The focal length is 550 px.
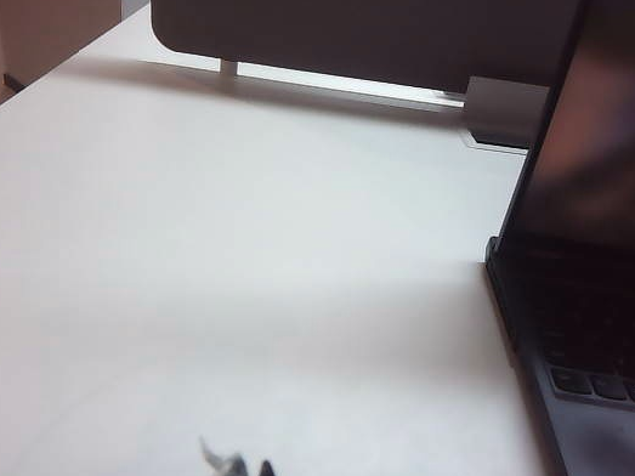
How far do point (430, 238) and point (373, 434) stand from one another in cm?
21.8

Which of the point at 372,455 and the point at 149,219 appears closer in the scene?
the point at 372,455

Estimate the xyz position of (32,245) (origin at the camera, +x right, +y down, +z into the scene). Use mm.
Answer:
(-192, 5, 368)

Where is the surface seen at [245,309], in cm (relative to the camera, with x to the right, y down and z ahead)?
(-4.5, 4.5, 34.3)

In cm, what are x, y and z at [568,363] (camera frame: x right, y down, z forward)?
(14.1, 7.1, 31.2)

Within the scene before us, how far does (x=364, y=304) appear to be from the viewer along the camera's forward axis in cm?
36.5

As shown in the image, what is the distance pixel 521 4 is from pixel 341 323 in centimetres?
54.2

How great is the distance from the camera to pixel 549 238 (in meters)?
0.40

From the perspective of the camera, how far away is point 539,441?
285 mm

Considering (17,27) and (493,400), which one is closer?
(493,400)

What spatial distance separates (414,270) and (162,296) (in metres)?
0.18

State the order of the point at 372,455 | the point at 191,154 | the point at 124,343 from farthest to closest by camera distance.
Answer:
the point at 191,154 → the point at 124,343 → the point at 372,455

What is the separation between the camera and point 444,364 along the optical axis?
326 millimetres

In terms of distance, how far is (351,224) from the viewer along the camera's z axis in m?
0.46

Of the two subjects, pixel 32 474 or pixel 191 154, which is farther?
pixel 191 154

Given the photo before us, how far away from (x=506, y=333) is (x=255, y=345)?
0.16 metres

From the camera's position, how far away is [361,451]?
26.3 centimetres

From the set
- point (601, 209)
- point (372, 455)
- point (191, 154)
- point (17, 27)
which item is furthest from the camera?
point (17, 27)

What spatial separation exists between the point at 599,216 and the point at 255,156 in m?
0.31

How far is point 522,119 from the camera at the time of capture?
756 millimetres

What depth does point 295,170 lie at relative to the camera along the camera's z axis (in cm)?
53.4

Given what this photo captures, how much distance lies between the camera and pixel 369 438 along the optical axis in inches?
10.64

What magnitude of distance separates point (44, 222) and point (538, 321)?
34.2cm
